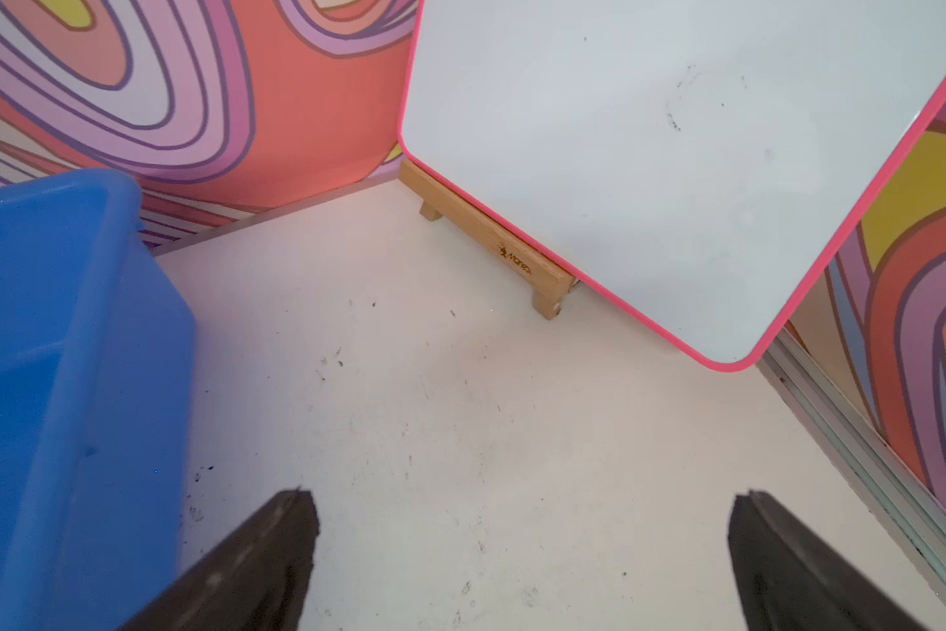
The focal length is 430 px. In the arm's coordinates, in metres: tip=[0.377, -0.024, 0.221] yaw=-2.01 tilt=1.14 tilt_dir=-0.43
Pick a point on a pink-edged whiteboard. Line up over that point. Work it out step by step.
Pink-edged whiteboard: pixel (686, 66)
Going straight down, the gripper lands at: (539, 599)
Offset right in the picture: about 0.090 m
Offset up in the picture: about 0.230 m
Picture right, in the arm's axes = (cos(yaw), sin(yaw)) = (cos(-2.01), sin(-2.01)) = (-0.425, -0.905)
Picture up, in the arm's axes = (-sin(yaw), cos(yaw)) = (0.905, -0.425)
Move = offset right * picture right + offset up * picture up = 0.090 * (-0.425, -0.905) + 0.230 * (0.905, -0.425) = (0.170, -0.179) m
Goal = tip + move = (0.377, -0.024) + (0.170, -0.179) = (0.547, -0.203) m
Distance to move = sqrt(0.170^2 + (-0.179)^2) = 0.247 m
Already lined up (within 0.02 m)? 0.247 >= 0.02, so no
